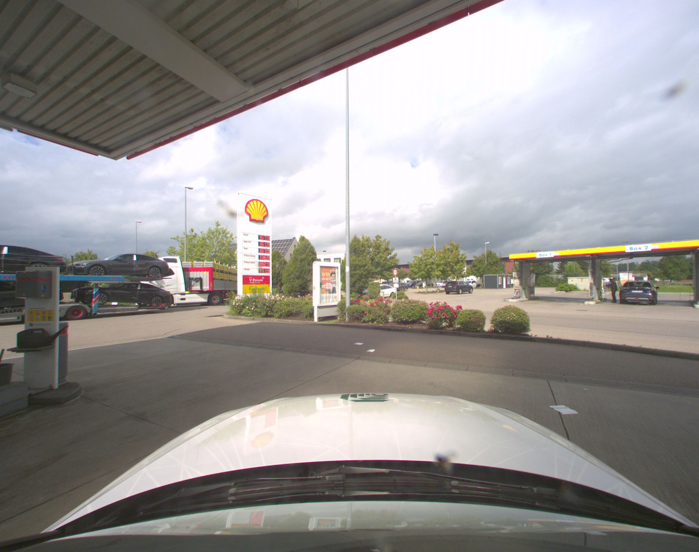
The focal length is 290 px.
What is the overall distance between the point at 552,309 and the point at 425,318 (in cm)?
1149

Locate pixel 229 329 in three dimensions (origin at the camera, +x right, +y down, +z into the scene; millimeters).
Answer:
(-4494, 2012, 11182)

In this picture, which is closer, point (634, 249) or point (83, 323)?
point (83, 323)

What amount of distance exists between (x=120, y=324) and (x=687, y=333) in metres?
22.0

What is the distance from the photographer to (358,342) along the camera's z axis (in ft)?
25.8

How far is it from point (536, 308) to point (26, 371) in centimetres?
2052

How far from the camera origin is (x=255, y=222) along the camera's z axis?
1798cm

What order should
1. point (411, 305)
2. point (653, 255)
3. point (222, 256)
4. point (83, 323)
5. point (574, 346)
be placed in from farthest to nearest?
point (222, 256) > point (653, 255) > point (83, 323) > point (411, 305) > point (574, 346)

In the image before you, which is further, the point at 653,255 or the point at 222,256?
the point at 222,256

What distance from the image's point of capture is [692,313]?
43.5 feet

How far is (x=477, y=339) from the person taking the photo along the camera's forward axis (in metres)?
7.82

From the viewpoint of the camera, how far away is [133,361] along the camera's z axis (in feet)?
21.5

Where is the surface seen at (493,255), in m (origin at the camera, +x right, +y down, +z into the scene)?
(26.75, -3.76, 53.12)

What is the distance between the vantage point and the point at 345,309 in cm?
1189

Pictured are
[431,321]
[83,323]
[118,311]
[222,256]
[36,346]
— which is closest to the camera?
[36,346]

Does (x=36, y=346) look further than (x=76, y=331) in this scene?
No

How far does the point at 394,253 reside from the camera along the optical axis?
107 feet

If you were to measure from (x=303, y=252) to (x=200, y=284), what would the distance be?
12.3 meters

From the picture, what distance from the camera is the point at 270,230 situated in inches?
733

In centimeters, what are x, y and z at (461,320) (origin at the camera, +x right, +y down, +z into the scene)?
(343, 136, 874)

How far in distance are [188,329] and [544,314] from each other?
16.4 m

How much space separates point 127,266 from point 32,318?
52.0ft

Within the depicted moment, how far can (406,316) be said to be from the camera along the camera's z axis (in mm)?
10148
